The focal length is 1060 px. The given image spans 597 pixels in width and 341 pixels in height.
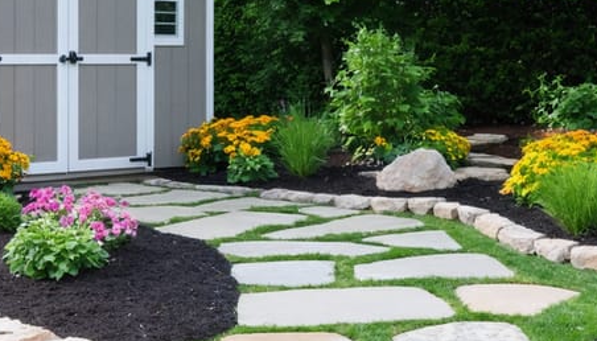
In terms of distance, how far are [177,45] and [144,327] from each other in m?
5.47

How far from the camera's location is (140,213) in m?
6.72

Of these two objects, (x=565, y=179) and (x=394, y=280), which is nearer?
(x=394, y=280)

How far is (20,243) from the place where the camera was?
460 cm

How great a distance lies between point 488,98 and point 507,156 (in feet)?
7.17

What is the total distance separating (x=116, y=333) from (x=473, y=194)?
3.78 metres

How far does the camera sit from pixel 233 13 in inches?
428

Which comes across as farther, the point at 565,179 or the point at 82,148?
the point at 82,148

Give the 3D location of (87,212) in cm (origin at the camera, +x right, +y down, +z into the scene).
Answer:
(-96, 19, 484)

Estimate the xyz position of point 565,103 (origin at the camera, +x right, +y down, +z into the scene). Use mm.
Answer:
(2058, -515, 8189)

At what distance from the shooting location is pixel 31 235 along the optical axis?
4.57m

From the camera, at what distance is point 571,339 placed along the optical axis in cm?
372

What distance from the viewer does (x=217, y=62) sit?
35.4ft

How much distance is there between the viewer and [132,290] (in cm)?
443

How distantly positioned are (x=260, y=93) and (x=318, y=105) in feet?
2.02

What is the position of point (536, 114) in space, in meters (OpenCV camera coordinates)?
(2.36, -0.56, 10.52)

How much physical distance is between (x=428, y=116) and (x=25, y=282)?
492 centimetres

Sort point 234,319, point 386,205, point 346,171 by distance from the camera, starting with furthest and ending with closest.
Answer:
point 346,171 → point 386,205 → point 234,319

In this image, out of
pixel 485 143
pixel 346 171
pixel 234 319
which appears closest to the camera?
pixel 234 319

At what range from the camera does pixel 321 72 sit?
11087mm

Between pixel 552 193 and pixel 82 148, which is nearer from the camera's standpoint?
pixel 552 193

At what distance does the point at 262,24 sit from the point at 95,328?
6.98m

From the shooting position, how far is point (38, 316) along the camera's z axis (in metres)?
4.03
